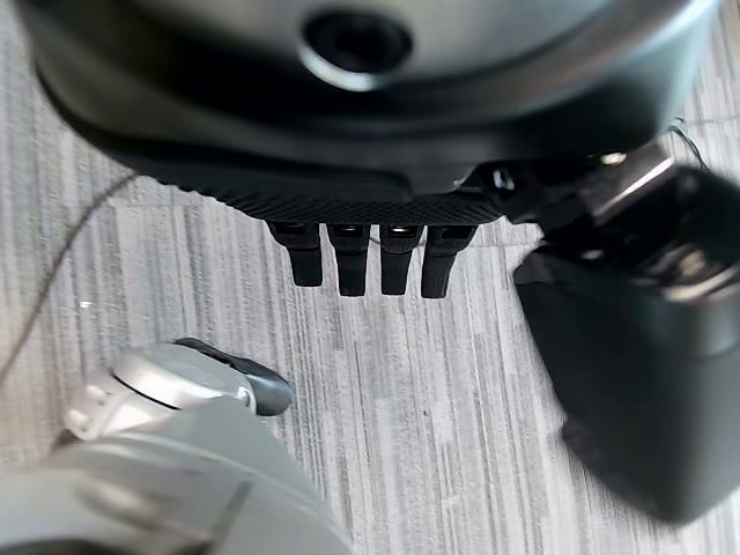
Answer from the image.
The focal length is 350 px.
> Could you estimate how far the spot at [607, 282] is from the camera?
The spot at [607, 282] is at a depth of 63 mm.
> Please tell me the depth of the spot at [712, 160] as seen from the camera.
From the look of it, the spot at [712, 160] is 766 mm from the camera.
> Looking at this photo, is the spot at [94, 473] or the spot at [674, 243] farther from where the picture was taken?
Measured from the camera, the farther of the spot at [94, 473] and the spot at [674, 243] is the spot at [94, 473].
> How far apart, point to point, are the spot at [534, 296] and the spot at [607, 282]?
The segment joining the spot at [534, 296] and the spot at [607, 282] has a length of 17 mm.
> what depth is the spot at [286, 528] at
Relative to the camera, the spot at [286, 528] sits at a depth of 204 mm.
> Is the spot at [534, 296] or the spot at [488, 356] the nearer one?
For the spot at [534, 296] versus the spot at [488, 356], closer to the camera is the spot at [534, 296].
